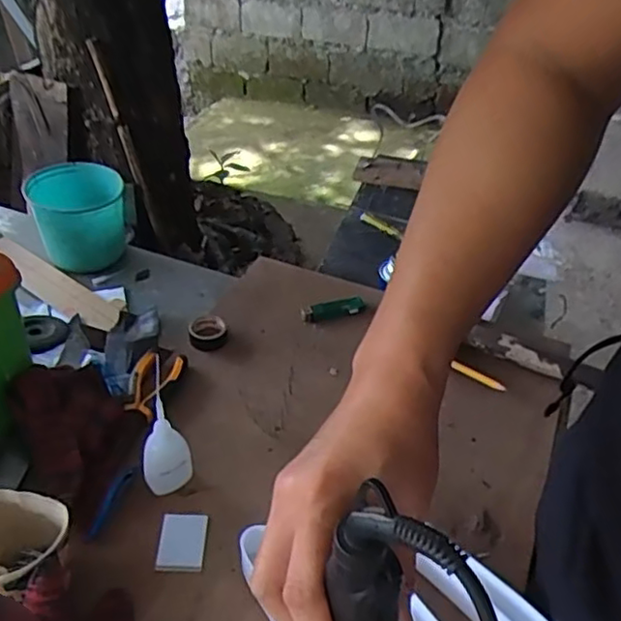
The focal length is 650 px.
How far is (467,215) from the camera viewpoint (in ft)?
1.26

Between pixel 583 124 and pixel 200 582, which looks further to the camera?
pixel 200 582

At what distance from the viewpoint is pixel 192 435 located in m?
0.64

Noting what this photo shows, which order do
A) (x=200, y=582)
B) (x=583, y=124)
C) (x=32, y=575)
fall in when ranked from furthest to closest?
(x=200, y=582), (x=32, y=575), (x=583, y=124)

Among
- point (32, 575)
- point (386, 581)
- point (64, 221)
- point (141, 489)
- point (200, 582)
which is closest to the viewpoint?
point (386, 581)

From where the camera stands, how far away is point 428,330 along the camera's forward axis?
0.37 m

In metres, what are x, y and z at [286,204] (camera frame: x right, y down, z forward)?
(-0.090, -0.398, 2.458)

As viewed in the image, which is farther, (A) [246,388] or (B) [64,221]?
(B) [64,221]

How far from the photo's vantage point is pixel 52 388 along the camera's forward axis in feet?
2.05

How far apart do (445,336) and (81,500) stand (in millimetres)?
375

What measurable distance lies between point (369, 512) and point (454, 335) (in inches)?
6.14

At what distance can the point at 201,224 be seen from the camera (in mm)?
2072

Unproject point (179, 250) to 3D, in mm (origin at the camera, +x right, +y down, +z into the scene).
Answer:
(-373, -172, 1848)

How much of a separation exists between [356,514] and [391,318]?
146 mm

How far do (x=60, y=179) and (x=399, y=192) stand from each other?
79.9 centimetres

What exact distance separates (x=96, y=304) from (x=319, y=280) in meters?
0.29

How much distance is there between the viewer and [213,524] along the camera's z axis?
57.1 cm

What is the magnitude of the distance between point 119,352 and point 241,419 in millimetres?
164

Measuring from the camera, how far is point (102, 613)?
19.33 inches

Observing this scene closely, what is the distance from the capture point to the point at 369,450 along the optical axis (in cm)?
33.2

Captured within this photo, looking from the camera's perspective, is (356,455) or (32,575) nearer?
(356,455)

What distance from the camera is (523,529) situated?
22.94 inches

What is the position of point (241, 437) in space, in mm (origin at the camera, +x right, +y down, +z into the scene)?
(-70, 129, 651)
